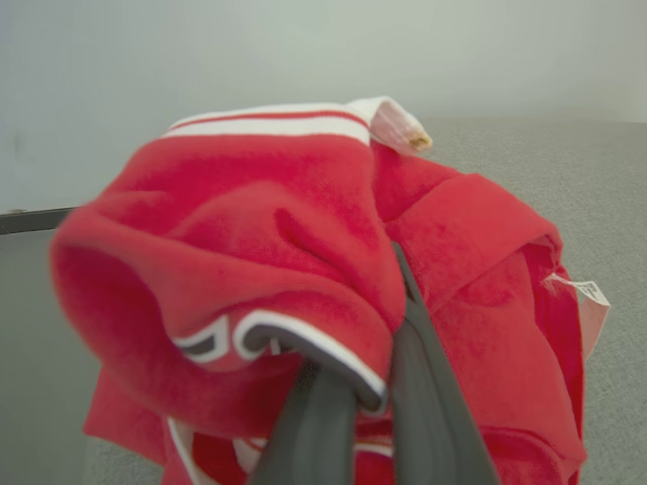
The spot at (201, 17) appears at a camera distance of 44.9 centimeters.
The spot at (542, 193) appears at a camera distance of 27.9 centimeters.
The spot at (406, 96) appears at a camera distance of 57.3 centimeters.
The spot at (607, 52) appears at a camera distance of 53.1 centimeters.
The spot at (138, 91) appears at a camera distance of 52.8 centimeters.
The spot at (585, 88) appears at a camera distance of 58.5 centimeters.
